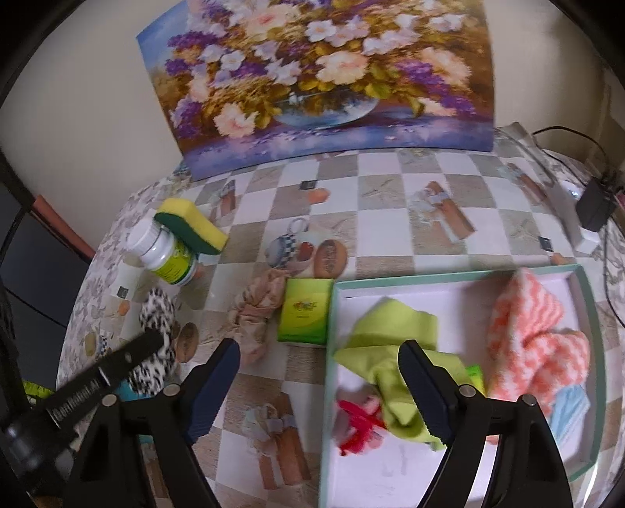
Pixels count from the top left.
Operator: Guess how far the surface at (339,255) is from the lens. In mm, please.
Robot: 262 mm.
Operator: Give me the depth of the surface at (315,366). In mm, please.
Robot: 212 mm.
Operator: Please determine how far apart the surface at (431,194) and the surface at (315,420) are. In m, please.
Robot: 0.287 m.
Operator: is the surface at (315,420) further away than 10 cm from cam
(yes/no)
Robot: Yes.
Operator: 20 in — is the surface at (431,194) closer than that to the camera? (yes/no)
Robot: Yes.
